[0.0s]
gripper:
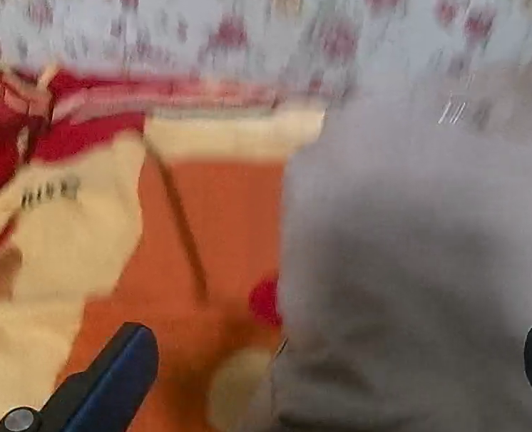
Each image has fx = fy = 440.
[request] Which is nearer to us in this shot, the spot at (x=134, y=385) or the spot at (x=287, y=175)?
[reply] The spot at (x=134, y=385).
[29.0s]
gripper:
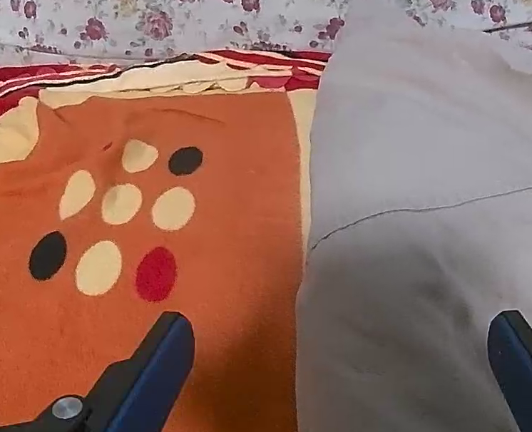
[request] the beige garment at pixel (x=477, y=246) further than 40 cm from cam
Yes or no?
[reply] No.
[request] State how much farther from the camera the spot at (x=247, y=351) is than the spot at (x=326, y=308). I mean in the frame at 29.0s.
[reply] Roughly 5.1 cm.
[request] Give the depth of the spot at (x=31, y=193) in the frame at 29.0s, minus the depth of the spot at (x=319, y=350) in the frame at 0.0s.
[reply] 14.6 cm.
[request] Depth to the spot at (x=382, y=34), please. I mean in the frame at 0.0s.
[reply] Roughly 26.9 cm.
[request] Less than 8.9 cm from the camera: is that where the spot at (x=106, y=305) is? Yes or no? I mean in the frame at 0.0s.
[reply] No.
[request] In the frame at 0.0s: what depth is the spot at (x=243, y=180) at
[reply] Roughly 25.3 cm.
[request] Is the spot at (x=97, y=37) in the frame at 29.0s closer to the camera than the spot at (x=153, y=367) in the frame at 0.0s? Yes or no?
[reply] No.
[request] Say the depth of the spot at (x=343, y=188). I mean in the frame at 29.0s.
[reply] Roughly 19.4 cm.
